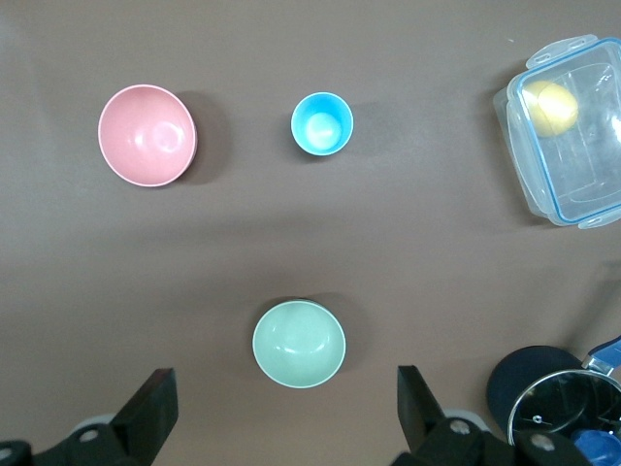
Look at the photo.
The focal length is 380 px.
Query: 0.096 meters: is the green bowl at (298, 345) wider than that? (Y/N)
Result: Y
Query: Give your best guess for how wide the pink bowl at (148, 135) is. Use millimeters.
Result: Roughly 135 millimeters
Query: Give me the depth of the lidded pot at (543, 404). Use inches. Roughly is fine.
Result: Roughly 20 inches
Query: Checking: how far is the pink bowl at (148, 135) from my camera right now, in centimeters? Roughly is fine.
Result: Roughly 54 centimeters
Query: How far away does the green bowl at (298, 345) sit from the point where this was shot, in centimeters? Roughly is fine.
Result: Roughly 59 centimeters
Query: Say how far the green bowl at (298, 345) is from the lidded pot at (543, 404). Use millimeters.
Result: Roughly 355 millimeters
